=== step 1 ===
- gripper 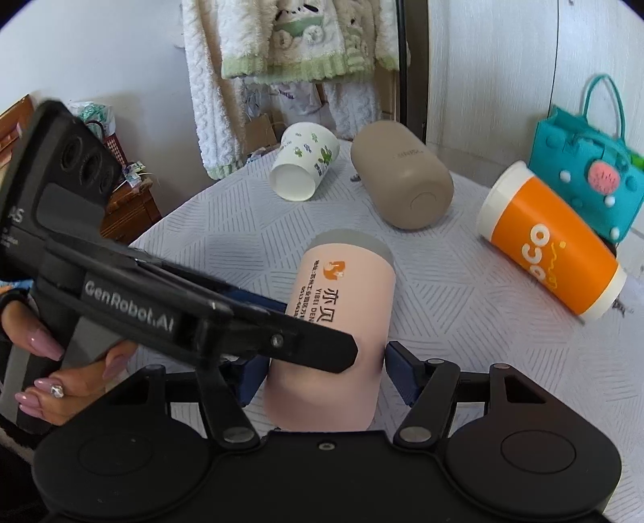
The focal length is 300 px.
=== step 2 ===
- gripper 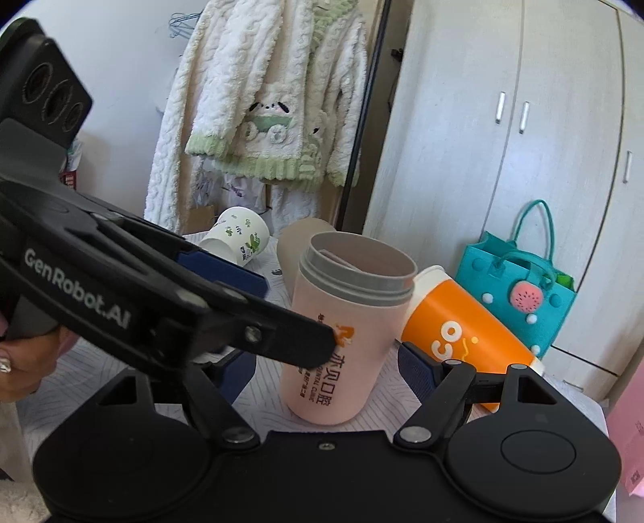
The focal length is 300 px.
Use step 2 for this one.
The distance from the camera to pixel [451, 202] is 0.766 m.
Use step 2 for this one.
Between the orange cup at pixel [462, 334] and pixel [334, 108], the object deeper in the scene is pixel [334, 108].
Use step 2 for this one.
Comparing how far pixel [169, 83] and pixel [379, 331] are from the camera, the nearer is pixel [379, 331].
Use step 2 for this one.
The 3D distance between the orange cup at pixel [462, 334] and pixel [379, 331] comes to 0.108 m.
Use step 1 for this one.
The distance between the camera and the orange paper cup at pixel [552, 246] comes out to 0.176 m.
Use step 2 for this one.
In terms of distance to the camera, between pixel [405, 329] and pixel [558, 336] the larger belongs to pixel [558, 336].
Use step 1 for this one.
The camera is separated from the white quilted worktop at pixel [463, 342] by 0.191 m.
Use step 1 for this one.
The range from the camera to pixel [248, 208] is 0.322 m.
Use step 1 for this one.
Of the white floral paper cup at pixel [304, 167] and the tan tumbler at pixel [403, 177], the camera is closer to the tan tumbler.
